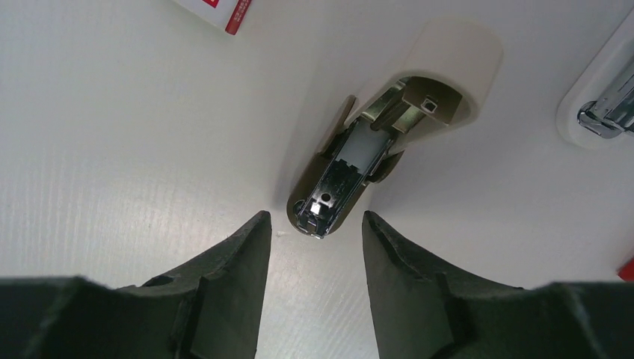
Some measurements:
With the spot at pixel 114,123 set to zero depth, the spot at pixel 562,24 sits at -2.7 cm.
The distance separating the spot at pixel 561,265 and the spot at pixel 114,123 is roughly 22.6 cm.
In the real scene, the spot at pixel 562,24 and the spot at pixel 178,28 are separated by 15.1 cm, point to point.
